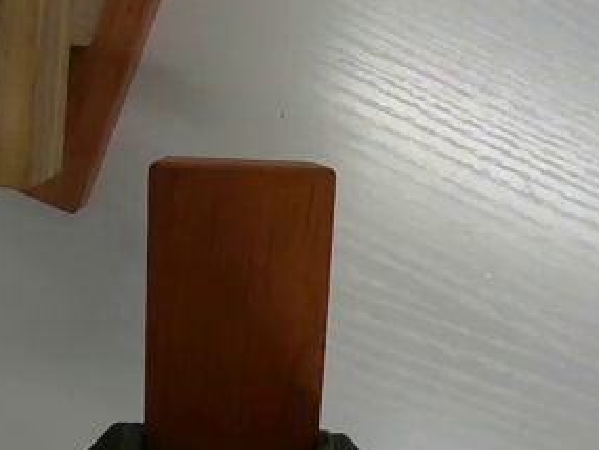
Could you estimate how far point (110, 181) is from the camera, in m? 0.247
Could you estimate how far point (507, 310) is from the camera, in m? 0.257
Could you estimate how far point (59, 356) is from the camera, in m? 0.257
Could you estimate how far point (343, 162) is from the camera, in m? 0.248
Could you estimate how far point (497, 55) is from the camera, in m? 0.244
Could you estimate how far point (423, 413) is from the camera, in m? 0.263
